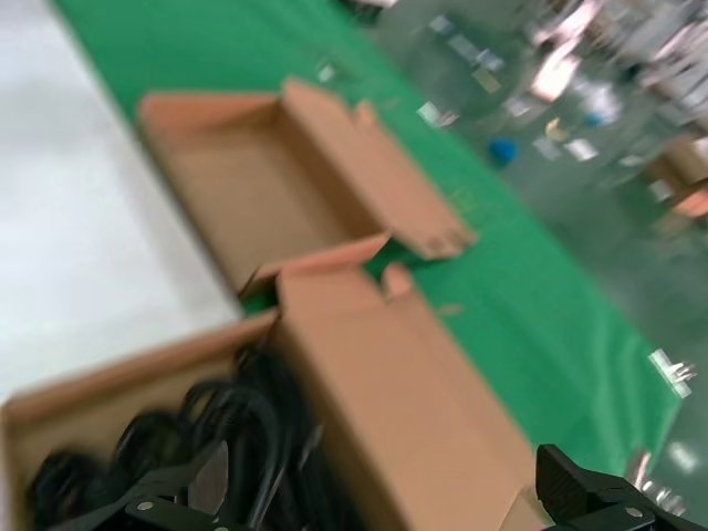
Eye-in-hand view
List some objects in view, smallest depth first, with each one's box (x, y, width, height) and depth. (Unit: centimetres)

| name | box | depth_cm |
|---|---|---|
| black cable | [30, 345, 333, 186] | 27.0 |
| brown cardboard box | [3, 267, 542, 264] | 36.0 |
| open cardboard box | [139, 81, 336, 215] | 55.6 |
| blue round object | [489, 138, 30, 27] | 259.4 |
| brown cardboard box | [648, 136, 60, 68] | 354.7 |

